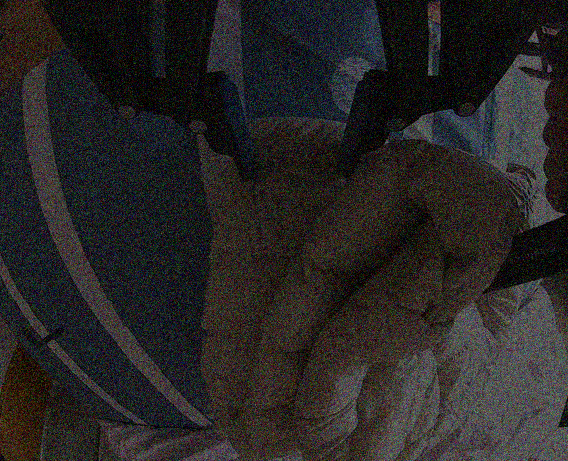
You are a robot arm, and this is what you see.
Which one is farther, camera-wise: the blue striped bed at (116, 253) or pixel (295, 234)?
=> blue striped bed at (116, 253)
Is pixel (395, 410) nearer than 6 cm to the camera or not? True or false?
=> False.
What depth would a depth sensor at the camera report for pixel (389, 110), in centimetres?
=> 6.8
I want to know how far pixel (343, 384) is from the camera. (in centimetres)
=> 8.6
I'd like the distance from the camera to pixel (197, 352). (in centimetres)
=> 20.6
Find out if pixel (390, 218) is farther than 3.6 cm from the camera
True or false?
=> True.
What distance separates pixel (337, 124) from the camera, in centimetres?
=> 12.3
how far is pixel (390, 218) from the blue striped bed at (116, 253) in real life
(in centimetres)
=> 17.1
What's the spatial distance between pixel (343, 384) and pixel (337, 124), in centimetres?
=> 12.6
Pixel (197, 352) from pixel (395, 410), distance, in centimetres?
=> 18.0
